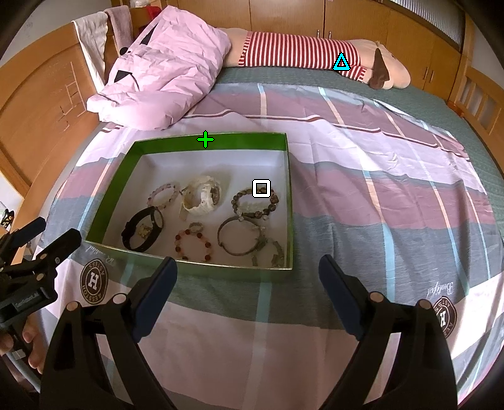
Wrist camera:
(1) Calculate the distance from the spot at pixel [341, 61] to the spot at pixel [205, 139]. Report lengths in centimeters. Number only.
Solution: 74.2
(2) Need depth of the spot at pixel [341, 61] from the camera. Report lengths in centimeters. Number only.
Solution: 58.7
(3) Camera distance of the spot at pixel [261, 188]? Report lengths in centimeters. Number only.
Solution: 30.3
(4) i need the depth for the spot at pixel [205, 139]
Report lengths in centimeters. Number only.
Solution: 29.8
